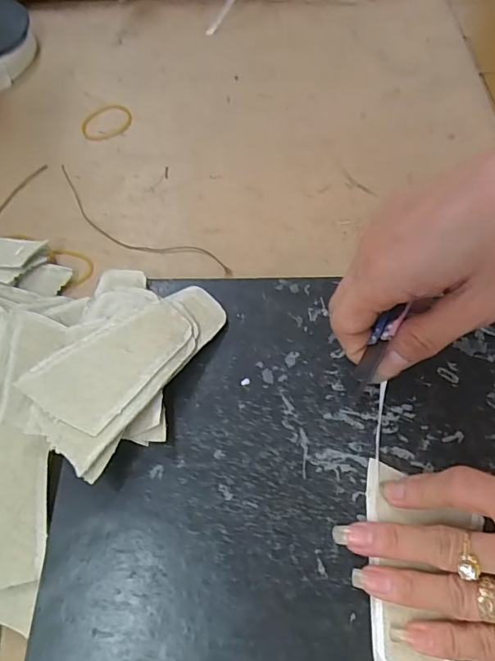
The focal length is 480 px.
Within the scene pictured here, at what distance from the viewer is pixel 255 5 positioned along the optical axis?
0.48m

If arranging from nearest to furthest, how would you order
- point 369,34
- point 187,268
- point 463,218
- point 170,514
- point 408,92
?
point 463,218, point 170,514, point 187,268, point 408,92, point 369,34

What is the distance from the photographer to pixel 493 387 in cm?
26.4

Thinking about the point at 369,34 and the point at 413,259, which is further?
the point at 369,34

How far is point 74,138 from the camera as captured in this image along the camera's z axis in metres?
0.40

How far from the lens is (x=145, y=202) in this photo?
0.37 metres

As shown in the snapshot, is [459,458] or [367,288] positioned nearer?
[367,288]

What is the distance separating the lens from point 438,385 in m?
0.27

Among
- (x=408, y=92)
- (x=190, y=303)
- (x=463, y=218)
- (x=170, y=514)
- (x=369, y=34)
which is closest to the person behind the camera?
(x=463, y=218)

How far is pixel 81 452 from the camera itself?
0.764 feet

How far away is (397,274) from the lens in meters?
0.20

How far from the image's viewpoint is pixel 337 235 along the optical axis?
0.34 metres

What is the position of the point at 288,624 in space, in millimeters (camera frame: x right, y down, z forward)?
(19, 133, 218)

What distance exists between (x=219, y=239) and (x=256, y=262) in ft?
0.11

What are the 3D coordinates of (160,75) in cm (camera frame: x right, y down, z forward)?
(-8.0, -23.4, 44.0)

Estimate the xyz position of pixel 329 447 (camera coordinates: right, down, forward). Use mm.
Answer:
(43, 62, 253)

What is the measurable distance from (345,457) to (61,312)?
0.638 feet

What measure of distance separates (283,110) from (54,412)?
315 mm

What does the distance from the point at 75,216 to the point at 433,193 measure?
26.0 centimetres

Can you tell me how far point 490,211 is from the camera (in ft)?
0.63

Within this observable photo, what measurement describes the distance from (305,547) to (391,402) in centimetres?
8.8

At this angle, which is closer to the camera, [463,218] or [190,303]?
[463,218]

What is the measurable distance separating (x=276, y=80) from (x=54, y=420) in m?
0.35
